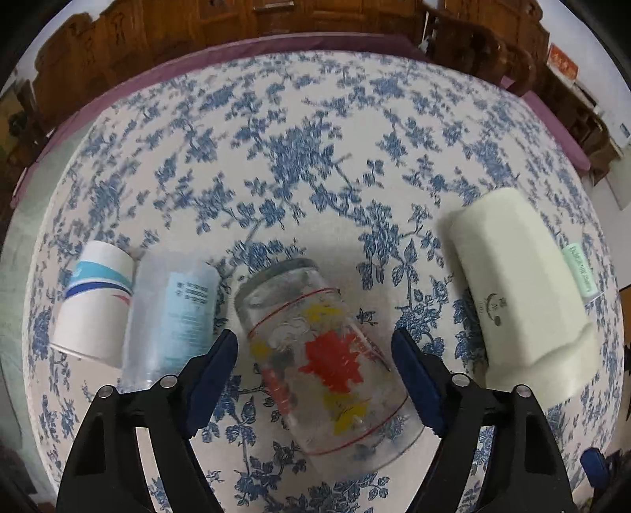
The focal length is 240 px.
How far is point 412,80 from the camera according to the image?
0.894 ft

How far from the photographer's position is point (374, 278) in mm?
166

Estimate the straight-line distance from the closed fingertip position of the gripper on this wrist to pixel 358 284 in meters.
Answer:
0.052

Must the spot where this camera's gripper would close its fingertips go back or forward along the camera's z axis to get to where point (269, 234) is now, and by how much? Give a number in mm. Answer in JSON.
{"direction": "forward", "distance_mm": 47}

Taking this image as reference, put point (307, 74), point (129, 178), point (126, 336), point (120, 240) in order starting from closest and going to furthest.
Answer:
1. point (126, 336)
2. point (120, 240)
3. point (129, 178)
4. point (307, 74)

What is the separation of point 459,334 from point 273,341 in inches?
5.24

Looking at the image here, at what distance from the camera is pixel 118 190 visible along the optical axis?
20.0cm

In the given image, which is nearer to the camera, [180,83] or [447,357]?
[447,357]

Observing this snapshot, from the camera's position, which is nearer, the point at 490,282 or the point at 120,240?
the point at 490,282

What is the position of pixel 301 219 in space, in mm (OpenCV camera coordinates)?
(-10, -37, 182)

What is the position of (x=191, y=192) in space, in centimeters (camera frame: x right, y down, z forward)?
(-11.3, -6.8, 19.3)

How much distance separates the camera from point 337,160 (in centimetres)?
20.3

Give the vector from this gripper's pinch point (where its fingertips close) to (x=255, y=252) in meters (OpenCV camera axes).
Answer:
(-0.043, -0.046, 0.043)

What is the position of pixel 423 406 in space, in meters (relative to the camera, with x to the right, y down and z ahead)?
(0.040, 0.052, 0.073)

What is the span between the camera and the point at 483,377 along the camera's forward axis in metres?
0.139

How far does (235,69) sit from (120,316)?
39.2cm

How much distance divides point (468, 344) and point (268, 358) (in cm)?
14.3

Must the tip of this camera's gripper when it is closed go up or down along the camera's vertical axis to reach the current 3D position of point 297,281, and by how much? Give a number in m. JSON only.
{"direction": "up", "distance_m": 0.027}

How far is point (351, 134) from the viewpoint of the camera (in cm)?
21.7

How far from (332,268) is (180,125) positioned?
263 mm

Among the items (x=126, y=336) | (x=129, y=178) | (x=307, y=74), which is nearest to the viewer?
(x=126, y=336)

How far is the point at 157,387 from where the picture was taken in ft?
0.214

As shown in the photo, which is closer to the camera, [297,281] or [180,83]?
[297,281]

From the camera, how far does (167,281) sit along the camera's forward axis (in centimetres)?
11.2

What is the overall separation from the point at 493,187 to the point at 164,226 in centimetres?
33.0

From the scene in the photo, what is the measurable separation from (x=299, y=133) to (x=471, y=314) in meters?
0.226

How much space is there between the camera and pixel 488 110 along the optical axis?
10.32 inches
